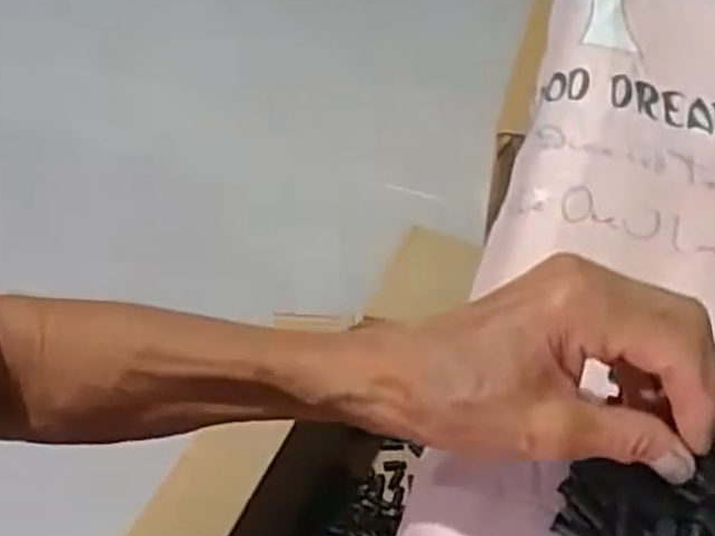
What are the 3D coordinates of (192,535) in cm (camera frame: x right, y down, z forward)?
(-13.6, 22.1, 72.2)

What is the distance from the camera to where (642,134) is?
1.574 ft

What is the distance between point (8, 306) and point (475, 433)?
0.231 meters

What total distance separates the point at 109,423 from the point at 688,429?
257 millimetres

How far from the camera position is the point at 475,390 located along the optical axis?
0.999 ft

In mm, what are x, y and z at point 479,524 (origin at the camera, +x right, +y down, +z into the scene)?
(51, 106, 357)

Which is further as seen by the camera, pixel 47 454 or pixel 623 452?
pixel 47 454

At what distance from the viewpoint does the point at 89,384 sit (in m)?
0.394

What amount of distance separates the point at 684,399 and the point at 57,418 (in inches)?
10.94

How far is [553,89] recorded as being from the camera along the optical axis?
0.516 meters

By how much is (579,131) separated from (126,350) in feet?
0.891

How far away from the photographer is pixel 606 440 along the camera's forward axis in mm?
312

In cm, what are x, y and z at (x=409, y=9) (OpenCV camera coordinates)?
(10.4, -51.3, 169.2)

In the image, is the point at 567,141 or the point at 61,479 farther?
the point at 61,479

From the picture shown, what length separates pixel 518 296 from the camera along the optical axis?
313 millimetres

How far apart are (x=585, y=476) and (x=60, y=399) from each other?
0.236 meters

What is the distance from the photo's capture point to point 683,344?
1.000ft

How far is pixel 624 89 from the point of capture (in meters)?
0.501

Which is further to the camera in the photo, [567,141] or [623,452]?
[567,141]

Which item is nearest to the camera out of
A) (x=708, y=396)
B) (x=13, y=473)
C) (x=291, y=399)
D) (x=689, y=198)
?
(x=708, y=396)

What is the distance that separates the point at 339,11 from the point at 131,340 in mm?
1487

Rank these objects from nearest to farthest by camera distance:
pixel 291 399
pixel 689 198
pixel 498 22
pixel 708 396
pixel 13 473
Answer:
1. pixel 708 396
2. pixel 291 399
3. pixel 689 198
4. pixel 13 473
5. pixel 498 22

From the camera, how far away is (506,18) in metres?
1.583
